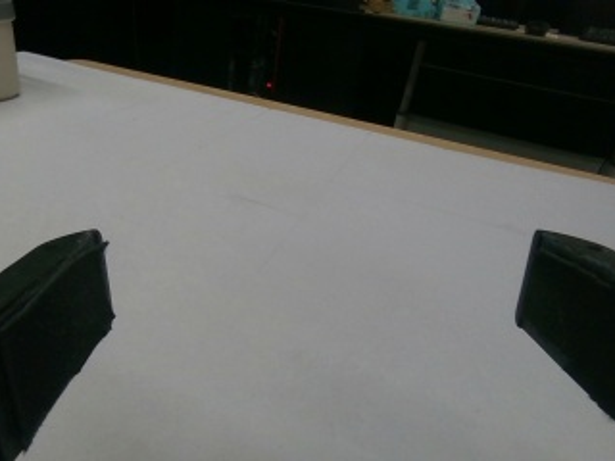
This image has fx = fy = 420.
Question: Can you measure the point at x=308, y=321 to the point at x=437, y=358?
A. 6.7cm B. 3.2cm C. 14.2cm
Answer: A. 6.7cm

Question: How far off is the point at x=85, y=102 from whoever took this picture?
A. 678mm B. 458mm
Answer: B. 458mm

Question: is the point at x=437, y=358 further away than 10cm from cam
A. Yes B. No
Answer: A. Yes

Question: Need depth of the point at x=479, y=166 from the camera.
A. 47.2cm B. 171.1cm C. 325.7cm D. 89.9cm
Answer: A. 47.2cm

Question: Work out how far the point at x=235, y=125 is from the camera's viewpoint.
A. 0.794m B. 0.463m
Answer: B. 0.463m

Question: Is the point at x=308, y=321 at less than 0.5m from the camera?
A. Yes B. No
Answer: A. Yes

